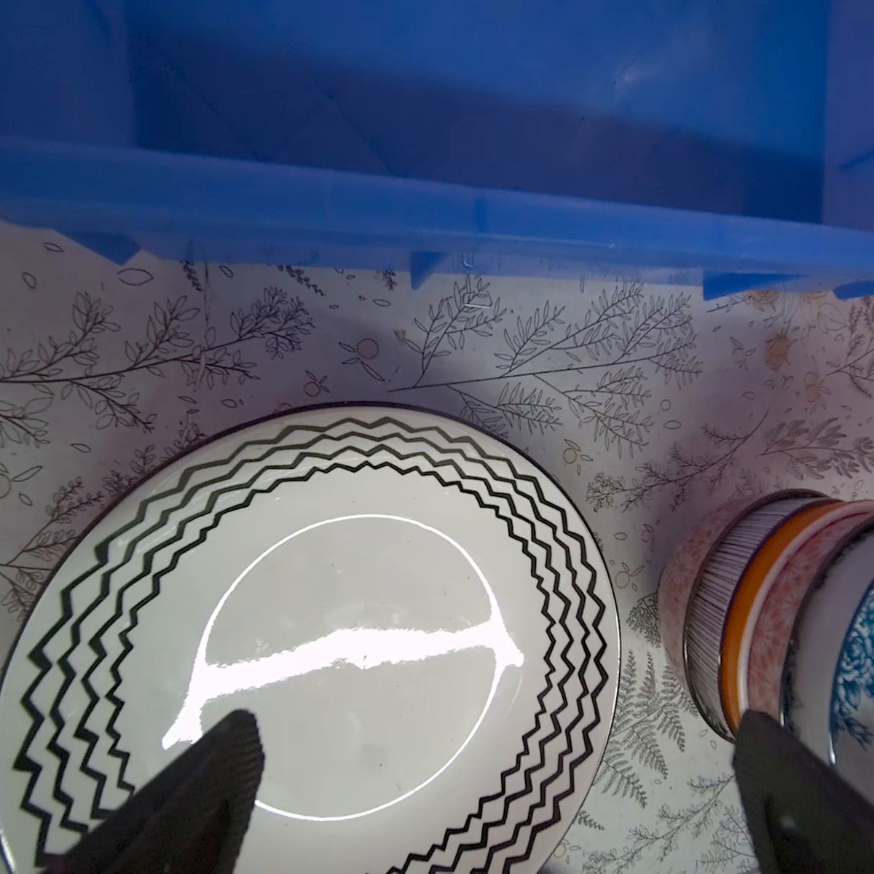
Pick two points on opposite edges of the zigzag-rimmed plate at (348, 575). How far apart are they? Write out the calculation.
Physical size ≈ 19.7 cm
Edge pixels: (19, 638), (617, 641)
Size in pixels = √((617 − 19)² + (641 − 638)²) = 598 px
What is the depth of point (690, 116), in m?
0.24
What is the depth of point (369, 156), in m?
0.19
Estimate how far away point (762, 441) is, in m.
0.29
